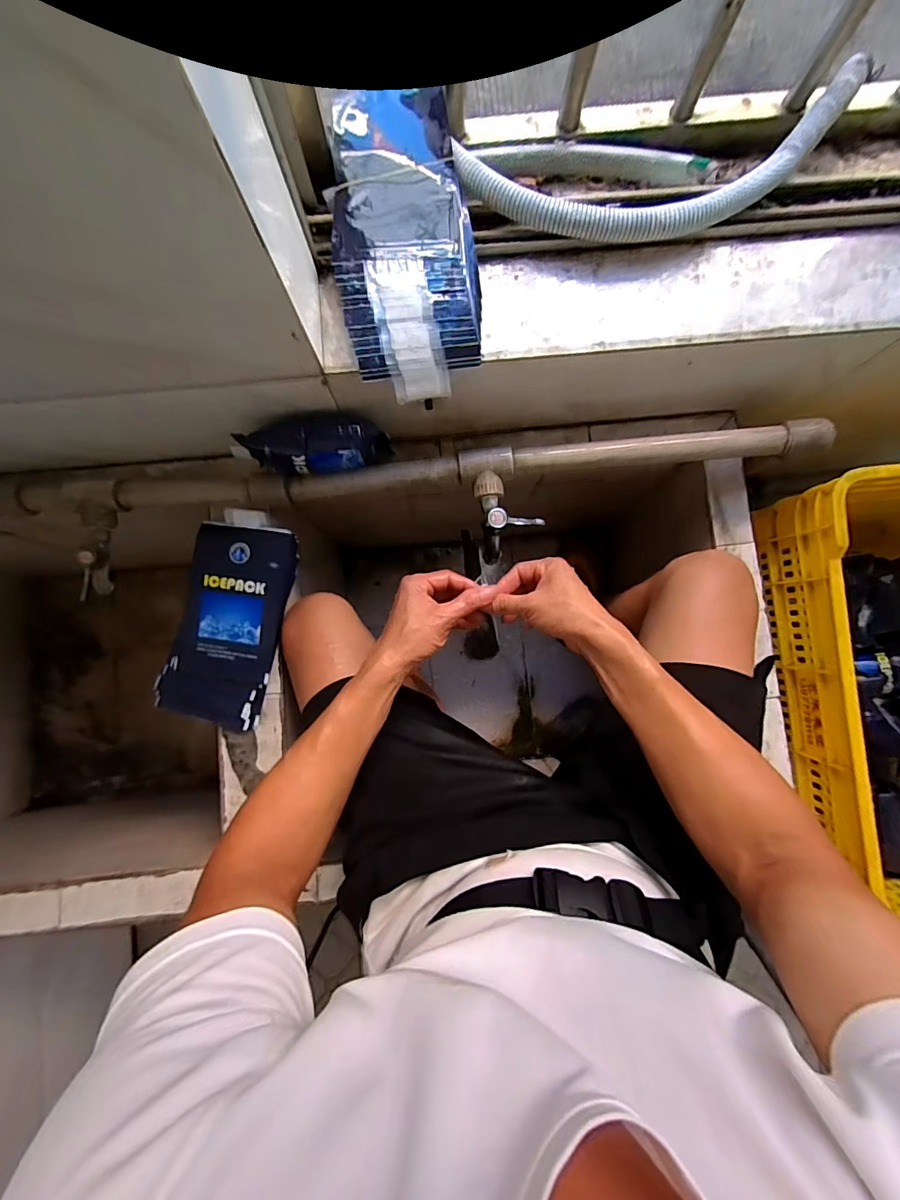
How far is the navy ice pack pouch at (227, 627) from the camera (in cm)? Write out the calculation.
Edge pixels: (253, 527), (202, 720)
Real span ≈ 24.8 cm
Apparent span = √((253 − 202)² + (720 − 527)²) = 200 px
Focal length ≈ 460 px
Distance = focal length × real span / apparent span = 460 × 24.8 / 200 = 57.0 cm
